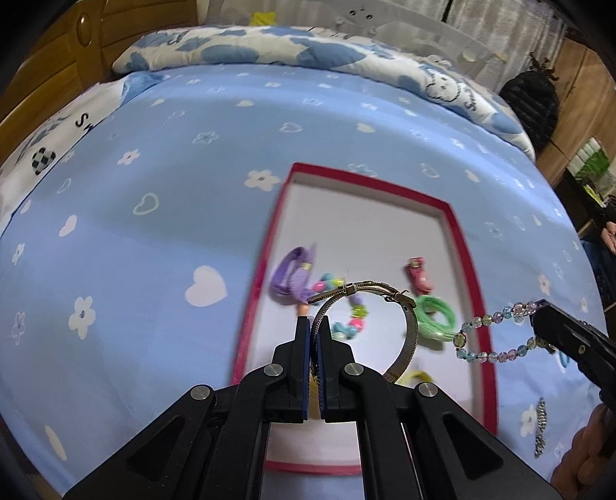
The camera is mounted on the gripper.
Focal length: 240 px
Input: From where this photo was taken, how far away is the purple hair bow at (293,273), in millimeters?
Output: 185
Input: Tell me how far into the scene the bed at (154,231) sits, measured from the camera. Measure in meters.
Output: 0.21
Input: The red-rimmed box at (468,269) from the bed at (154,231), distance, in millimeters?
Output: 340
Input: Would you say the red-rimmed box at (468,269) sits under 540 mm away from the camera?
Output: yes
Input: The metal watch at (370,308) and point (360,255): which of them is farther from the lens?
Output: point (360,255)
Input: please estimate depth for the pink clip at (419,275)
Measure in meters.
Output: 0.22
